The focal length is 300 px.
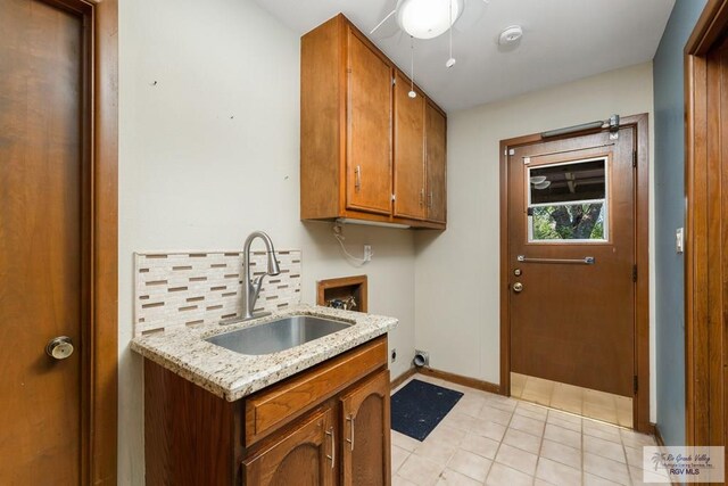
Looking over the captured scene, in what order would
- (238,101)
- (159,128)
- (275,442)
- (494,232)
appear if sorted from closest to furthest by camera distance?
(275,442), (159,128), (238,101), (494,232)

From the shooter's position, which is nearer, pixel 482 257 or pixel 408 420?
pixel 408 420

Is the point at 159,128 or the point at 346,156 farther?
the point at 346,156

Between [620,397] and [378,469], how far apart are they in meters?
1.84

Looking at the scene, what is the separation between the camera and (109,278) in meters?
1.01

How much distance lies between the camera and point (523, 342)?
2.35 metres

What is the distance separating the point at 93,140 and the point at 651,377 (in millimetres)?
3095

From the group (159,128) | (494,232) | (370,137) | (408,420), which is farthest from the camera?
(494,232)

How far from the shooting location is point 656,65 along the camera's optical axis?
1.83 metres

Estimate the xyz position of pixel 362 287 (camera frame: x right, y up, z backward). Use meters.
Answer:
(-0.01, -0.31, -2.15)

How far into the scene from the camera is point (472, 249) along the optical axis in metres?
2.55

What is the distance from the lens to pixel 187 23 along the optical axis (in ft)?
4.04

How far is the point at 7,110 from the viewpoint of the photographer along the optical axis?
88 cm

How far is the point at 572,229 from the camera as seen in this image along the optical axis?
2178 mm

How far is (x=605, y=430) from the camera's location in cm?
195

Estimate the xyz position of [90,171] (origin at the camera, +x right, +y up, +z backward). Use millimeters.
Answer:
(-893, 234, -992)

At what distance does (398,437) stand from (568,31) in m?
2.55

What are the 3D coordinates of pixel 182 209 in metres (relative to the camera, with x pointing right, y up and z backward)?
(-0.72, 0.13, -1.20)

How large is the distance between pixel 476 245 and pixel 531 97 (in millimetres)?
1207

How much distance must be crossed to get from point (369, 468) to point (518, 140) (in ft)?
7.72

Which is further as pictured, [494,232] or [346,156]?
[494,232]

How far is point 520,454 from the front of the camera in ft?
5.70

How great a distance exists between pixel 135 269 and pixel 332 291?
1132mm
